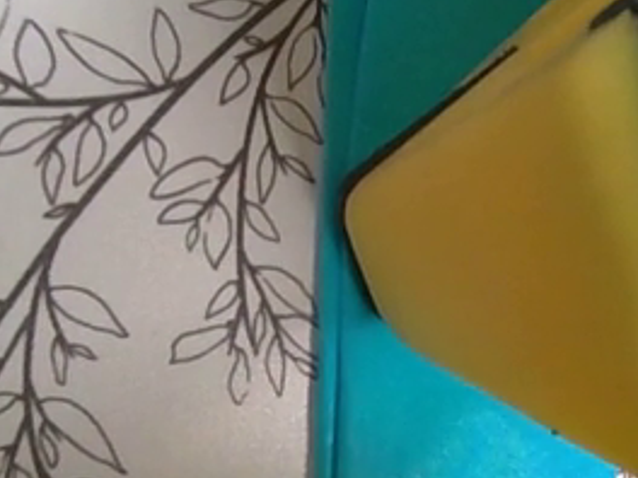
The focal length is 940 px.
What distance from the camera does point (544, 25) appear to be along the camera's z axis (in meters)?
0.074

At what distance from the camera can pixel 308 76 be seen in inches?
3.52

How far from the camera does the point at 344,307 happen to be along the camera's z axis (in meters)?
0.090

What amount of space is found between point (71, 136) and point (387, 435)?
0.131 ft

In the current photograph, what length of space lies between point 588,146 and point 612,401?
0.019m

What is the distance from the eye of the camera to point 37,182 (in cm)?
8.0

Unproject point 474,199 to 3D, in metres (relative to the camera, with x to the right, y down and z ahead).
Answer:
(0.011, -0.003, 0.068)

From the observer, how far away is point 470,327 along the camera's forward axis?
0.076m

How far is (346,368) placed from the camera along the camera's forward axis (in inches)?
3.53

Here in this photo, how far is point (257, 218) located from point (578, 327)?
0.034 meters

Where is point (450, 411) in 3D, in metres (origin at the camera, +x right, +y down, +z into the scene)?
(0.013, 0.017, 0.094)

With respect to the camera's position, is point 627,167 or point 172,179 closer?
point 627,167

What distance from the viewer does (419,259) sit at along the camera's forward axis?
78 millimetres

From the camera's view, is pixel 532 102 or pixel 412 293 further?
pixel 412 293

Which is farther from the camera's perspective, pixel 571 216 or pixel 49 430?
pixel 49 430

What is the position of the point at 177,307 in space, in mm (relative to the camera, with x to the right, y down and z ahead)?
(-12, 6, 84)

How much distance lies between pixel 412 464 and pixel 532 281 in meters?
0.033

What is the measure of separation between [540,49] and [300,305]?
35 millimetres

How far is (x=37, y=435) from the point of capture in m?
0.079

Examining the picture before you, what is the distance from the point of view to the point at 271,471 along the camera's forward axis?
0.285 ft
